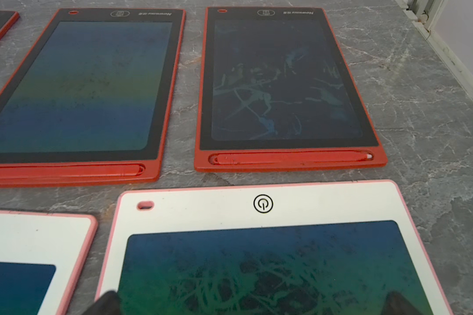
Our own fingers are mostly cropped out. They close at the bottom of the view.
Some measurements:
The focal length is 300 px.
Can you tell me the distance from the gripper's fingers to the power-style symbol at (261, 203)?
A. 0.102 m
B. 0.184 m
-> A
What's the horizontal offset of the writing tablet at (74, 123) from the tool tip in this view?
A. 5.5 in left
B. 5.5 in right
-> A
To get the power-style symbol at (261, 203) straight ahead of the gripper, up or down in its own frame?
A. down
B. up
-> A
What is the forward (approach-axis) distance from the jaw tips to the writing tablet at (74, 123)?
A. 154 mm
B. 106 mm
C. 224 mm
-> A
